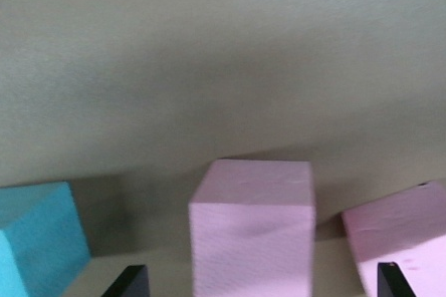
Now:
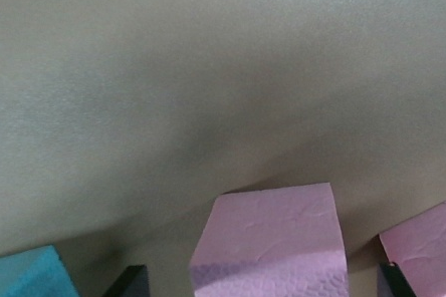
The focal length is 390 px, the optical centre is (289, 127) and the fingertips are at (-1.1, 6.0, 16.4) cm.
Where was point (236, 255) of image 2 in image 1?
[228, 200]
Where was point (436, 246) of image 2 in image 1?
[387, 222]
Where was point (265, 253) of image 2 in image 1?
[252, 201]
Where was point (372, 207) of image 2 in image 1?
[341, 187]
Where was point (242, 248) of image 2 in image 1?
[233, 196]
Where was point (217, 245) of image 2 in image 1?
[212, 192]
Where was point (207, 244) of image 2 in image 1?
[204, 191]
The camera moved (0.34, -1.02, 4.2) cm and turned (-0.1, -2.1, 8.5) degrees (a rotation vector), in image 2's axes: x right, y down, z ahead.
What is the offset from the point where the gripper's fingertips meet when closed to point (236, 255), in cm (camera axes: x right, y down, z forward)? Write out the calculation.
Same point in image 1: (228, 200)
Lens distortion: small
Corrected for the turn = (228, 200) rotated by (0.1, 2.1, -8.5) degrees = (254, 206)
Parallax in y = 206 − 255 = -49 px
Pixels from centre = 206 − 127 = 79 px
Depth = (focal length × move down − pixels from centre × move ahead) / parallax = (390 × (-1.02) − 79 × 4.2) / (-49) = (-397.8 − 331.8) / (-49) = -729.6 / (-49) = 14.9 cm
Right of the camera = (x − centre x) × depth / focal length = (236 − 289) × 14.9 / 390 = -2.0 cm
Down from the camera = (y − centre y) × depth / focal length = (255 − 127) × 14.9 / 390 = 4.9 cm
From the fingertips = (right, down, depth) − fingertips = (-2.0, 4.9, 14.9) − (-1.1, 6.0, 16.4) = (-0.9, -1.1, -1.5) cm
Would the fingertips close on that exact spot? maybe
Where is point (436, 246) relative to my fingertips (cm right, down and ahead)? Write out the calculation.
Same point in image 1: (387, 222)
Lens distortion: small
Corrected for the turn = (387, 222) rotated by (0.1, 2.1, -8.5) degrees = (415, 206)
Parallax in y = 206 − 246 = -40 px
Pixels from centre = 206 − 127 = 79 px
Depth = (focal length × move down − pixels from centre × move ahead) / parallax = (390 × (-1.02) − 79 × 4.2) / (-40) = (-397.8 − 331.8) / (-40) = -729.6 / (-40) = 18.2 cm
Right of the camera = (x − centre x) × depth / focal length = (436 − 289) × 18.2 / 390 = 6.9 cm
Down from the camera = (y − centre y) × depth / focal length = (246 − 127) × 18.2 / 390 = 5.6 cm
From the fingertips = (right, down, depth) − fingertips = (6.9, 5.6, 18.2) − (-1.1, 6.0, 16.4) = (8.0, -0.4, 1.8) cm
Would the fingertips close on that exact spot? no
